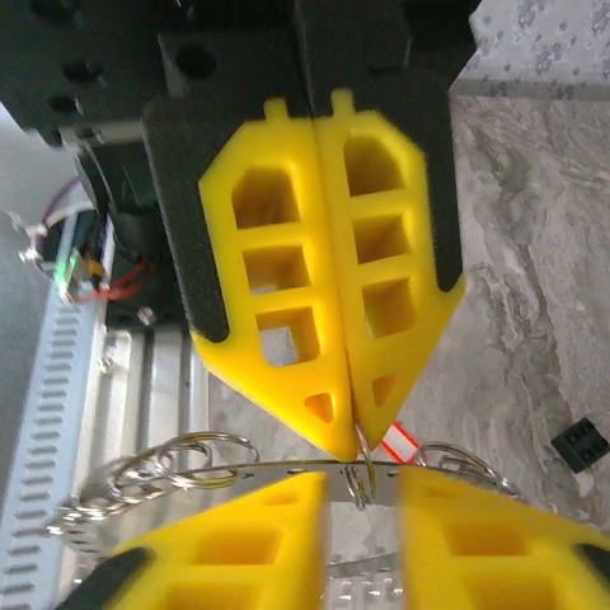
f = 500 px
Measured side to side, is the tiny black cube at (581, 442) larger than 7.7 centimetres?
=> No
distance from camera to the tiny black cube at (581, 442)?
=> 395 millimetres
